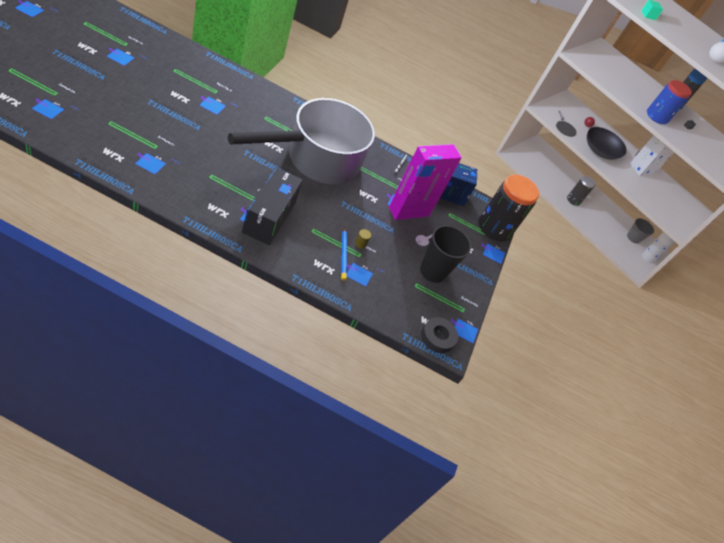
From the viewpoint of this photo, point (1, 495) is 4.9 ft away.
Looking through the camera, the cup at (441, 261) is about 4.1 ft away.
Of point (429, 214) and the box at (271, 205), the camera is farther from point (429, 214).
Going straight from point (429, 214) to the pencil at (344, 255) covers 0.8 ft.
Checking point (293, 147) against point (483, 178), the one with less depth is point (293, 147).
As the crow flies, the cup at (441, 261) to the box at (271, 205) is 1.1 ft.
